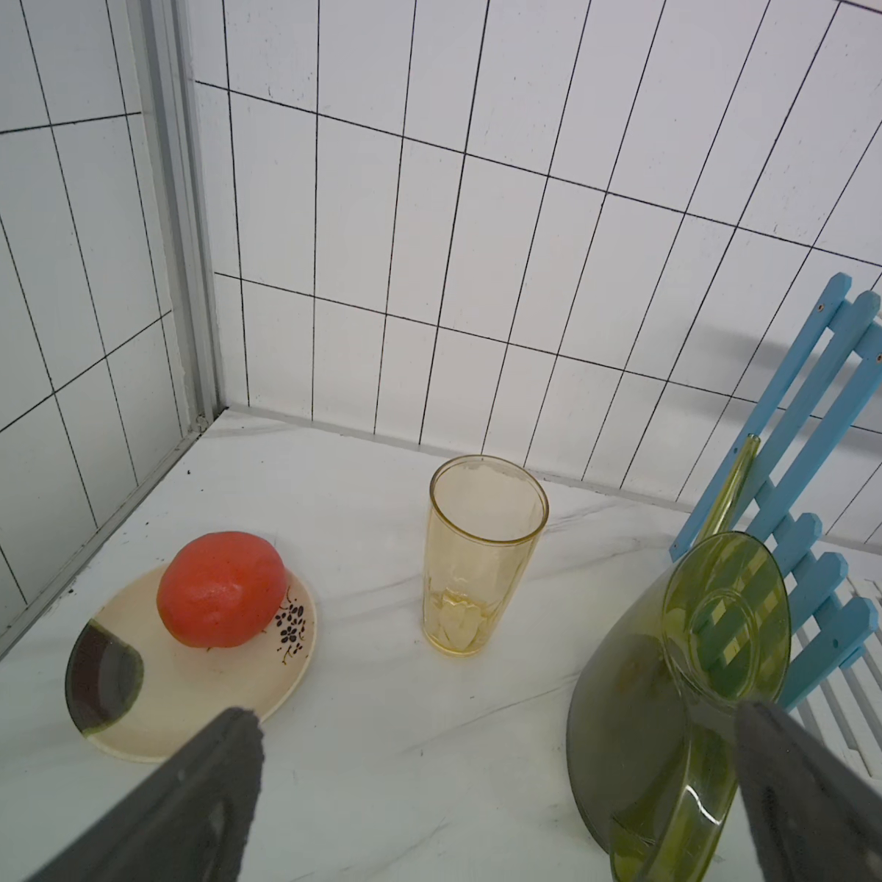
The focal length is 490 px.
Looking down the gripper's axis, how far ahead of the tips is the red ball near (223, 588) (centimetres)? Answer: 18.9 cm.
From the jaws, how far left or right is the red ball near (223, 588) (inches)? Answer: Left 6.5 in.
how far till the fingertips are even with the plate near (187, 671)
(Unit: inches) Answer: 6.8 in.
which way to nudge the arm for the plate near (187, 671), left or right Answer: Left.
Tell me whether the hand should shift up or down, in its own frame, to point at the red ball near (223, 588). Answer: Down.
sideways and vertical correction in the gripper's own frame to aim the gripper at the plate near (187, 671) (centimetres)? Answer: Left 19.5 cm, down 19.7 cm.
